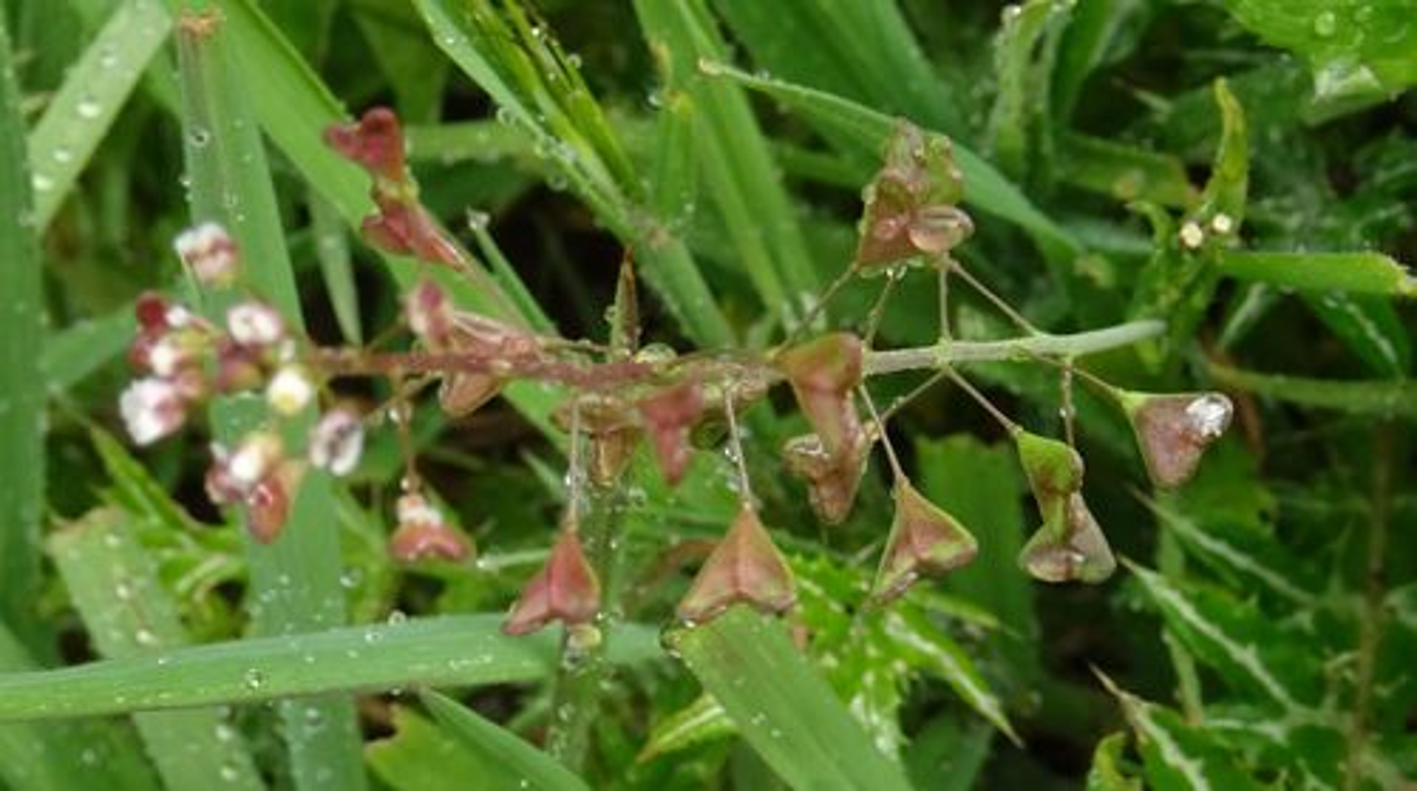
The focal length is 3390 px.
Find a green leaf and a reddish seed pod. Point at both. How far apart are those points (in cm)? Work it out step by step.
Green leaf: at (879, 131), depth: about 23.8 cm
Reddish seed pod: at (741, 574), depth: about 18.7 cm
Gap across the image: about 3.0 cm
Depth gap = 23.8 - 18.7 = 5.1 cm
Straight-line distance = sqrt(gap across the image^2 + depth gap^2) = sqrt(3.0^2 + 5.1^2) = 5.9 cm
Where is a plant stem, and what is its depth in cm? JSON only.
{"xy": [1010, 347], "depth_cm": 19.8}
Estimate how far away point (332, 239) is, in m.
0.282
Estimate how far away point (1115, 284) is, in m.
0.261
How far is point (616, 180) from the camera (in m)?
0.249
